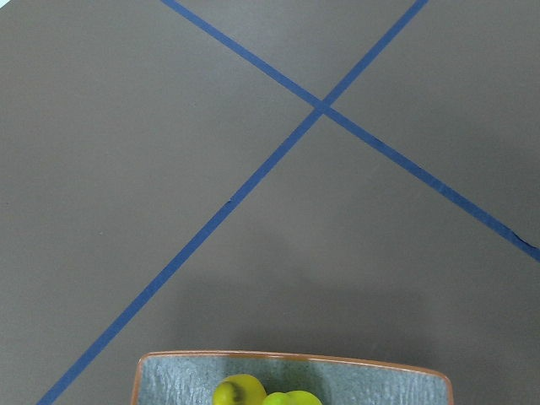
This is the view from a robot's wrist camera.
**Determine whether the surface at (226, 332) or the surface at (219, 81) is closer to the camera. Answer in a sentence.**
The surface at (226, 332) is nearer.

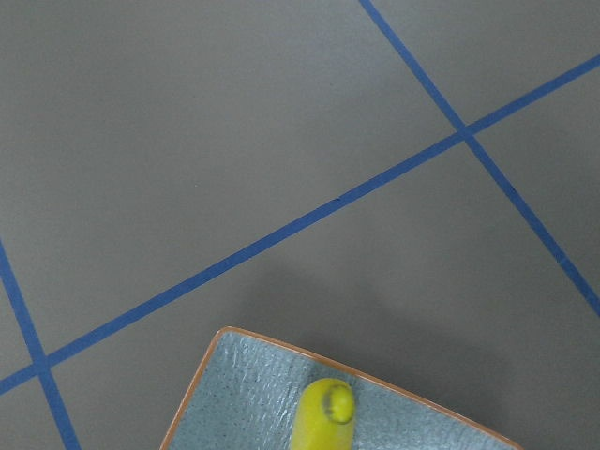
**Determine whether the surface at (41, 359) or the surface at (334, 117) is closer to the camera. Answer in a sentence.**
The surface at (41, 359) is nearer.

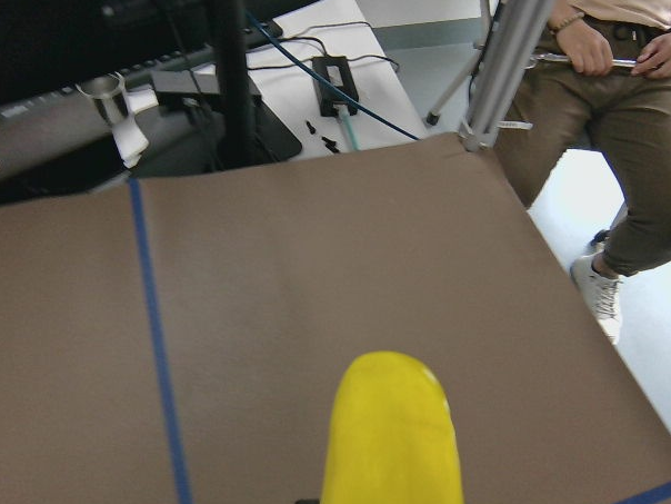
**Determine whether the surface at (564, 270) or the surface at (259, 149) is closer to the camera. Answer in a sentence.**
The surface at (564, 270) is nearer.

